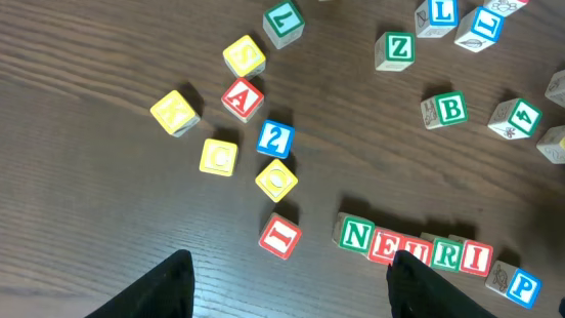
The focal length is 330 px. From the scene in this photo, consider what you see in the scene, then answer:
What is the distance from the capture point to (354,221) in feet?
1.02

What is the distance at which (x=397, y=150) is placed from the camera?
34.7 centimetres

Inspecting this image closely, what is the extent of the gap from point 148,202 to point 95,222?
53 millimetres

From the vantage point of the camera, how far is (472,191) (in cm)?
35.1

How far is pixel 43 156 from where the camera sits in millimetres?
322

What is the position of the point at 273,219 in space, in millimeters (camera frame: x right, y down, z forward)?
(-8, 55, 306)

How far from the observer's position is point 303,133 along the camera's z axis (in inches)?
13.42

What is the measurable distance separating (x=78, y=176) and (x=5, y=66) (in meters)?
0.13

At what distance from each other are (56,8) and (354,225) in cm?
36.0

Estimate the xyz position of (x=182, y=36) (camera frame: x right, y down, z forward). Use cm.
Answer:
(-10.1, -12.4, 33.6)

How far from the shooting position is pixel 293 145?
0.34 meters

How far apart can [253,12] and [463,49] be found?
9.10 inches

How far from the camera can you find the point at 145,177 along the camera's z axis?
1.077ft

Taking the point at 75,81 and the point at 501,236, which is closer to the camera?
the point at 75,81

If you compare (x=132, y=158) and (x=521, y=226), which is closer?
(x=132, y=158)

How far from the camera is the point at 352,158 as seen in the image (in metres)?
0.34

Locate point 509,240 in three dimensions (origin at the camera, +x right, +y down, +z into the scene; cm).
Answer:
(24.4, 8.8, 35.2)

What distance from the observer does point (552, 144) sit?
337 millimetres

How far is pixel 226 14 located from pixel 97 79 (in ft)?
0.47

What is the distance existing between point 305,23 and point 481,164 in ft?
0.79

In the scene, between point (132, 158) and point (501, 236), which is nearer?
point (132, 158)
